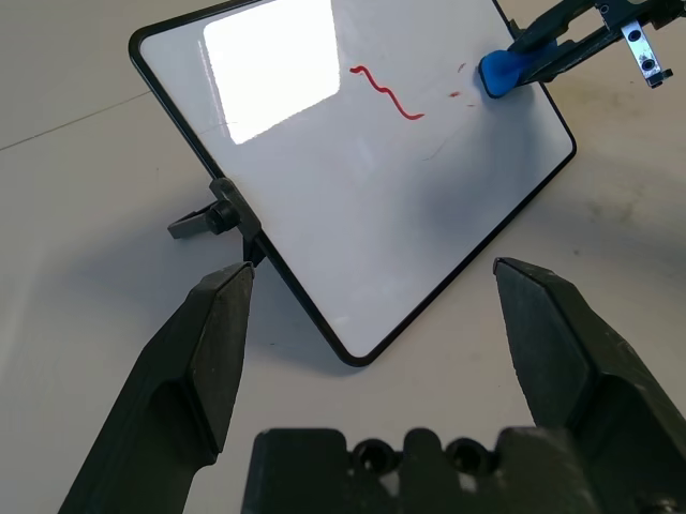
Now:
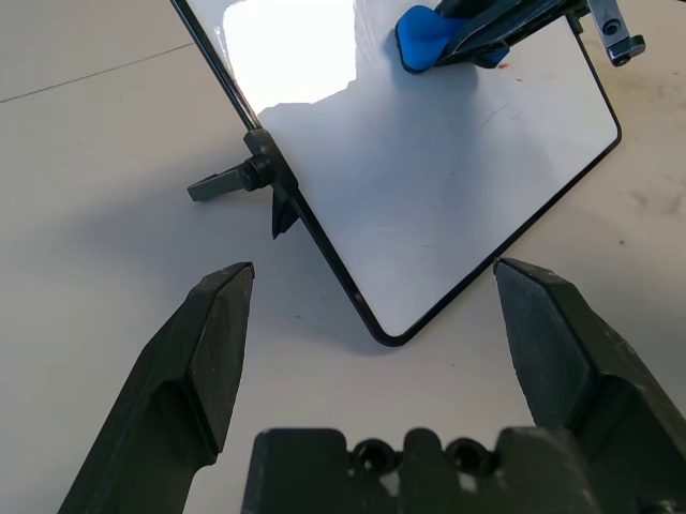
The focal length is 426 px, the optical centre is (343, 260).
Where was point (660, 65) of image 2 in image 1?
[615, 75]
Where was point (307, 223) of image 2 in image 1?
[273, 260]
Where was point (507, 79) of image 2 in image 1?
[458, 107]
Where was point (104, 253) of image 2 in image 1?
[92, 293]
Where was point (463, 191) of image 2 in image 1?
[421, 216]
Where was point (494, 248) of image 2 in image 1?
[454, 267]
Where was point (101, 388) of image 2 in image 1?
[93, 422]
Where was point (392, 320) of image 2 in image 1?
[356, 343]
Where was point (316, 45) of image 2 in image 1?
[272, 97]
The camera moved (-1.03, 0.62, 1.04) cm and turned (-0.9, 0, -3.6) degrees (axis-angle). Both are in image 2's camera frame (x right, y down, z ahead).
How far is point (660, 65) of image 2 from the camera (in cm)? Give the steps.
Same point in image 1: (615, 75)
Lens distortion: small
Corrected for the turn = (615, 75) rotated by (0.9, 0, 3.6) degrees = (628, 85)
Disparity in x = 628 - 660 = -32 px
Pixels from centre = 628 - 343 = 285 px
Depth = (focal length * move right - pixels from centre * move ahead) / disparity = (426 * (-1.03) - 285 * 1.04) / (-32) = (-438.78 - 296.4) / (-32) = -735.18 / (-32) = 23.0 cm
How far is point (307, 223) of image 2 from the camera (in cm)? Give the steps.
Same point in image 1: (273, 260)
Lens distortion: small
Corrected for the turn = (273, 260) rotated by (0.9, 0, 3.6) degrees = (273, 249)
Disparity in x = 273 - 307 = -34 px
Pixels from centre = 273 - 343 = -70 px
Depth = (focal length * move right - pixels from centre * move ahead) / disparity = (426 * (-1.03) - (-70) * 1.04) / (-34) = (-438.78 - (-72.8)) / (-34) = -365.98 / (-34) = 10.8 cm
